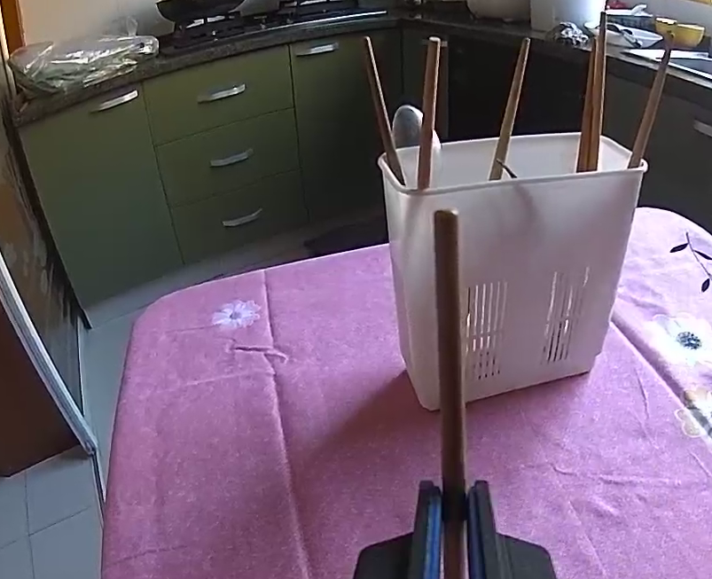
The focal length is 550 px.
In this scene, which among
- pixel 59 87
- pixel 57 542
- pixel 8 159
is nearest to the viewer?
pixel 57 542

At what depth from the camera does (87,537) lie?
106.8 cm

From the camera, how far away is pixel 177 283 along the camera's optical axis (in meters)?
1.850

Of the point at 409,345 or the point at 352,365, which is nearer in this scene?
the point at 409,345

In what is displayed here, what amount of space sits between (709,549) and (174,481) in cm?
32.7

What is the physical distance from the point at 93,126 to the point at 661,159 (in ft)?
4.903

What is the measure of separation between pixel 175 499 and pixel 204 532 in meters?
0.035

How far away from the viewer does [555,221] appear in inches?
10.81

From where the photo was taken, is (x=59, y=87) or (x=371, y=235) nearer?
(x=59, y=87)

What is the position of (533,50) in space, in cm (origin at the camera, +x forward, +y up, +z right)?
(119.2, 59.5, 40.3)

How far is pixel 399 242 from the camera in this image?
11.15 inches

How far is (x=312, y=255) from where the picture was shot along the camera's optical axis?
1.920m

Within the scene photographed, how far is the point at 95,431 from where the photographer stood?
1.350 meters

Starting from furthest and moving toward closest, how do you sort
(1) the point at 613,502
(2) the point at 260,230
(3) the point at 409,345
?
(2) the point at 260,230, (3) the point at 409,345, (1) the point at 613,502

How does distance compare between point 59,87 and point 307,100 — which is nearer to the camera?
point 59,87

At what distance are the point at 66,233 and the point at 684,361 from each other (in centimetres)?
171.5

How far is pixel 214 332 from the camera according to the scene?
44.6 centimetres

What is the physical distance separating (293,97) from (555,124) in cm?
85.6

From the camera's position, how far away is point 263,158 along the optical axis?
1765 millimetres

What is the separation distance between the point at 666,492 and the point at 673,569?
53 millimetres

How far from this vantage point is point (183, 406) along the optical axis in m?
0.377

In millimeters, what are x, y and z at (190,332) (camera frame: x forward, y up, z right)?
(450, -33, -142)

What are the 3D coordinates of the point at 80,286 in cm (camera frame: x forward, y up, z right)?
(168.9, 3.7, -94.1)
